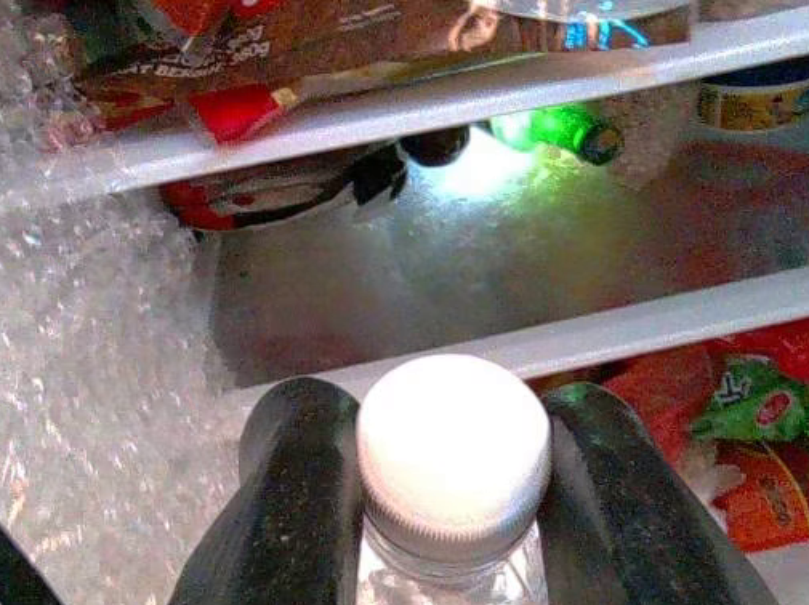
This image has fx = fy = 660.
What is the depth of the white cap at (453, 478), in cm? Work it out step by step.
Physical size ≈ 2.9 cm
Edges: (453, 356), (453, 562)
Size in pixels = 562 - 356 = 206 px
Distance = focal length * physical size / size in pixels = 660 * 2.9 / 206 = 9.3 cm
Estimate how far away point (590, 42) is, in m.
0.19
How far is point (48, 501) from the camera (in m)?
0.13
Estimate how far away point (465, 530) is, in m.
0.08
